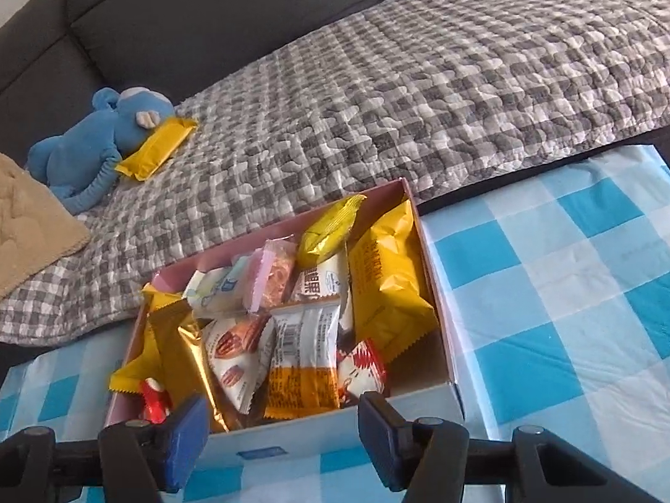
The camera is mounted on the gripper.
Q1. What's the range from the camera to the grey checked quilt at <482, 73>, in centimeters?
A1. Approx. 36.3 centimeters

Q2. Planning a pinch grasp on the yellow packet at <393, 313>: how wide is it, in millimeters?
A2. Approx. 47 millimeters

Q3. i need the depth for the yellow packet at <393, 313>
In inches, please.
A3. Approx. 10.5 inches

